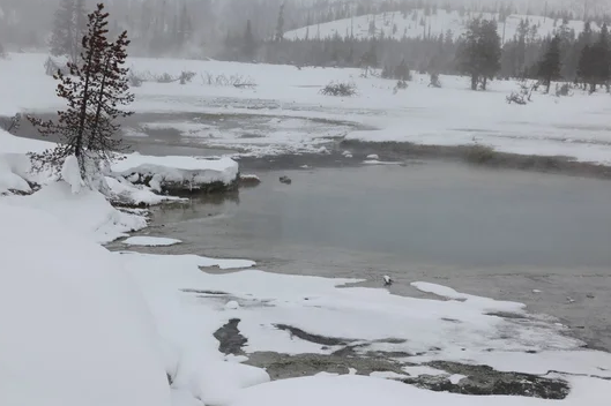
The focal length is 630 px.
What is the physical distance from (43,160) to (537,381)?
47.7 feet

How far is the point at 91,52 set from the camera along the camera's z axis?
16896mm

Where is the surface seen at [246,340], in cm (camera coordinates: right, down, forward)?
(-89, 207, 946)

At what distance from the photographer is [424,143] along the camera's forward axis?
33.9 meters

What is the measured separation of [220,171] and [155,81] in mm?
57256

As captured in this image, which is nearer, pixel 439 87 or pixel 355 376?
pixel 355 376

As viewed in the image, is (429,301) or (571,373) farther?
(429,301)

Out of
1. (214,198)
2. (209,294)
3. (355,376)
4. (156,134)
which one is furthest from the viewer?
(156,134)

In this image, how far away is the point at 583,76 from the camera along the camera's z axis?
66252 mm

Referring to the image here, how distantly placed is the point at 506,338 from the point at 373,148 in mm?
23630

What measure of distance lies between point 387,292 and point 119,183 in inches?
437

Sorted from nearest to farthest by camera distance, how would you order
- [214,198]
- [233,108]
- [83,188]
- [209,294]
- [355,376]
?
[355,376], [209,294], [83,188], [214,198], [233,108]

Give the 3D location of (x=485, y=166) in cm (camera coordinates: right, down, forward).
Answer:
(828, -168, 2897)

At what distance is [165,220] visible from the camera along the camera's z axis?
1751 centimetres

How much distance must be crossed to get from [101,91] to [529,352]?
1337 cm

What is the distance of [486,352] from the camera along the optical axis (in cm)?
941

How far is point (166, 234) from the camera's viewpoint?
52.7 feet

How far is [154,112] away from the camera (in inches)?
1819

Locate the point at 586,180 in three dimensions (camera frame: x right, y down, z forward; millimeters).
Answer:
(11586, -932, 26068)

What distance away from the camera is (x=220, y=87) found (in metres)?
69.7

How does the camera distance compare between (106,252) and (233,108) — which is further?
(233,108)

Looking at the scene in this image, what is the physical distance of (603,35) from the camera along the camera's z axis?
69.4 m

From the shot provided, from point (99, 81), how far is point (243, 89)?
50.4 metres
